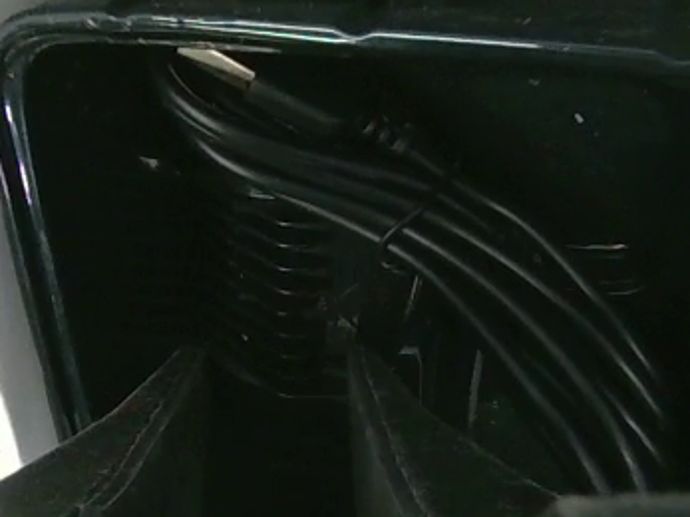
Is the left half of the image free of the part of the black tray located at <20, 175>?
no
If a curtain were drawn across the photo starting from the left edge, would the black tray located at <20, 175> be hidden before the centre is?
yes
